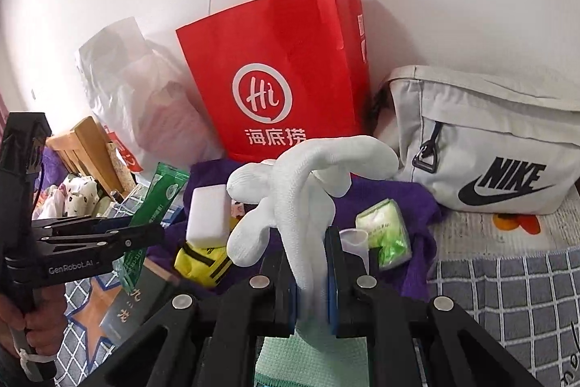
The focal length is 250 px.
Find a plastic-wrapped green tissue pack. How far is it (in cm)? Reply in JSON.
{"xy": [383, 222], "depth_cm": 26.5}
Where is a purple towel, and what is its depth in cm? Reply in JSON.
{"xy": [419, 209], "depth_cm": 26.6}
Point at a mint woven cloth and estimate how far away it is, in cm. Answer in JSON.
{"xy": [331, 374], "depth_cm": 8.5}
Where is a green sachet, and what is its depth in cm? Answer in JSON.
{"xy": [169, 180], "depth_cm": 20.6}
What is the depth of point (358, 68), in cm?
28.4
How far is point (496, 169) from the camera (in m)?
0.233
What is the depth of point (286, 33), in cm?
23.8
